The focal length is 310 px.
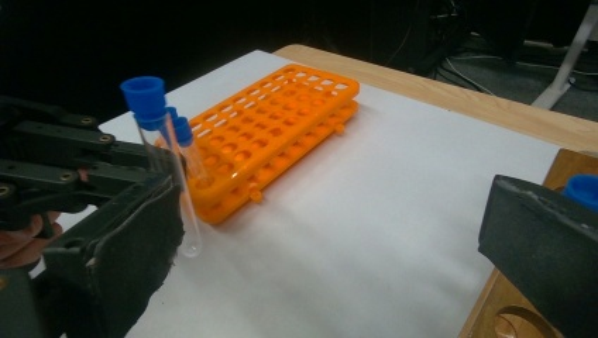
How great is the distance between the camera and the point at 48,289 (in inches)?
2.17

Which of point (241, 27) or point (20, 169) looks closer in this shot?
point (20, 169)

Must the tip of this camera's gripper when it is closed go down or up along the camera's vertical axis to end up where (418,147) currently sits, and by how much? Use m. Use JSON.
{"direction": "up", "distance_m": 0.030}

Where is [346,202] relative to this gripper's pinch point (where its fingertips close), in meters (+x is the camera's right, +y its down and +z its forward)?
(0.038, 0.026, 0.188)

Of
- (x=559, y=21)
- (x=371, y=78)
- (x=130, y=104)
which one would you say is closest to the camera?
(x=130, y=104)

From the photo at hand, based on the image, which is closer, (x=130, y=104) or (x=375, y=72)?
(x=130, y=104)

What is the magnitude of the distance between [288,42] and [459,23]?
989 mm

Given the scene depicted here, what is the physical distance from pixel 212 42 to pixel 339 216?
1.10 metres

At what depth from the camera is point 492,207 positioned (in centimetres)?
7.8

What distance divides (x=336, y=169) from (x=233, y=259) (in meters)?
0.14

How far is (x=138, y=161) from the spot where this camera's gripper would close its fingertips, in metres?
0.10

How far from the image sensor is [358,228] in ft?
0.90

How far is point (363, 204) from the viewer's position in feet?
0.97

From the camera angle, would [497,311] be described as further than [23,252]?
No

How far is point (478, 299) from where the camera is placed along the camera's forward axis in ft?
0.70

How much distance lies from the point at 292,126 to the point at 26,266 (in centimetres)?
23.8

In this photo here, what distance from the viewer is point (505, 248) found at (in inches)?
2.95

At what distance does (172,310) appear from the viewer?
24.2 cm

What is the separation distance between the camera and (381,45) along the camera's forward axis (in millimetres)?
1527

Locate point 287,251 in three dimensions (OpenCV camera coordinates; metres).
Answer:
(-0.010, 0.073, 0.268)

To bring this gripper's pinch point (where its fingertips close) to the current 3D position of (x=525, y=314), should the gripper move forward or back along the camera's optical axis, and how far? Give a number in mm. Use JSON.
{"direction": "forward", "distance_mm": 19}

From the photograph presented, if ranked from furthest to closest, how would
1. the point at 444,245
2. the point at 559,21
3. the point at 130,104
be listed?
the point at 559,21 → the point at 444,245 → the point at 130,104

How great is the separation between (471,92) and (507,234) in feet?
1.45

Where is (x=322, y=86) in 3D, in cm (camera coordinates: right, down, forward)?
(2.9, -10.1, 37.8)

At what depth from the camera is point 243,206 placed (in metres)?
0.31

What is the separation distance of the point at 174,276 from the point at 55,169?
154 millimetres

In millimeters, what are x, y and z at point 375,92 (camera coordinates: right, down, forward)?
(111, -110, 441)
